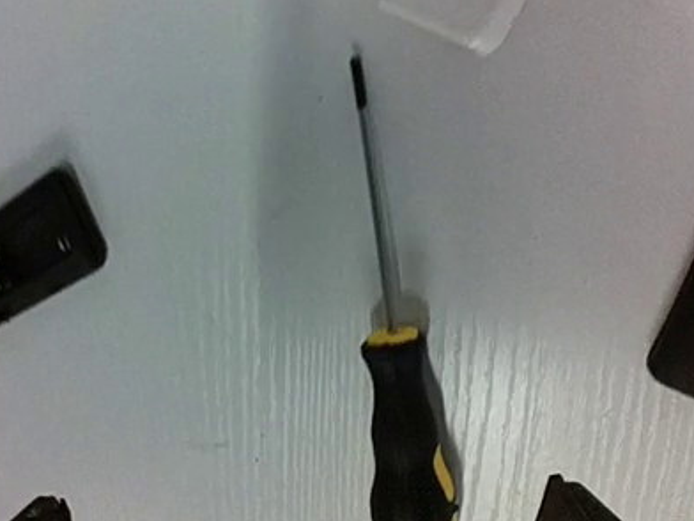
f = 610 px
depth of point 114,15
Answer in a sentence.
The camera is separated from point 114,15 by 178 mm.
How far back from the lens is point 294,387? Answer in a sentence.
In camera coordinates, point 294,387 has a depth of 188 mm.
How far off is point 632,394 from whoever took this picture? Answer in a sentence.
Measured from the camera, point 632,394 is 162 mm away.
How far do you reckon point 632,394 is from point 661,451? Answer in a sentence.
The Euclidean distance from point 632,394 to point 661,451 measures 22 mm.
How far off is point 661,451 from whoever took this picture? Answer in a sentence.
The camera's distance to point 661,451 comes out to 163 mm.
What's the range from the camera to point 209,259? Answer in a sentence.
Seen from the camera, point 209,259 lies at a depth of 187 mm.
